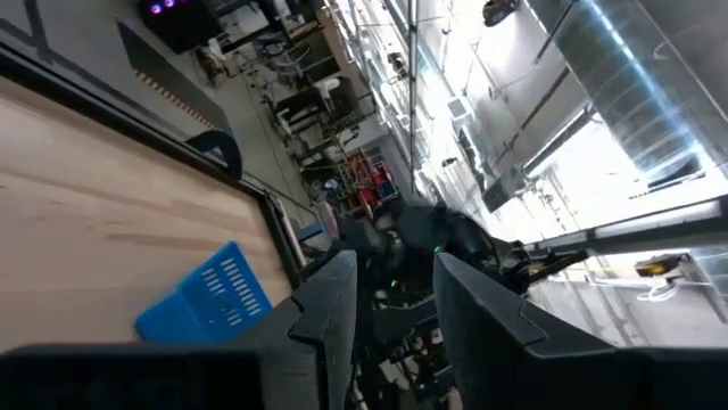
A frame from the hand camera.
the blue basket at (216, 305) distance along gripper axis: 10.1 inches
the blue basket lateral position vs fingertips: left by 7.1 inches
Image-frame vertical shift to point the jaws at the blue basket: down
